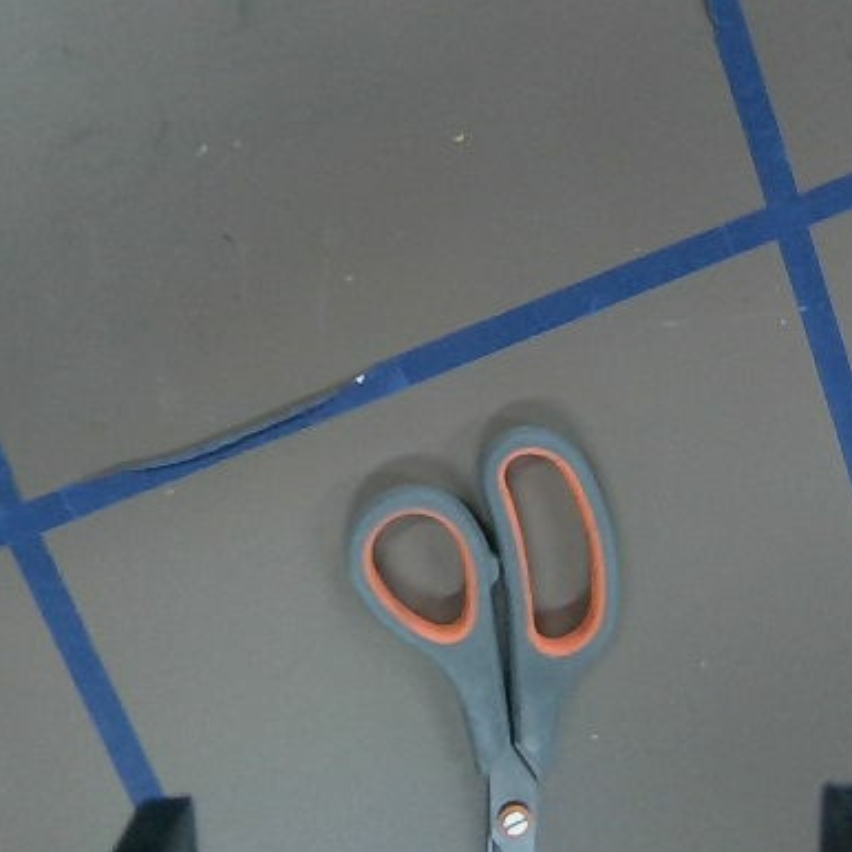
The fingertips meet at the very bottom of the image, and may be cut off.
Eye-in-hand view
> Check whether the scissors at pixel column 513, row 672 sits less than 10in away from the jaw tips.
yes
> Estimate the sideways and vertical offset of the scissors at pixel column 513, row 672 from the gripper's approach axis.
right 0.5in and down 1.0in
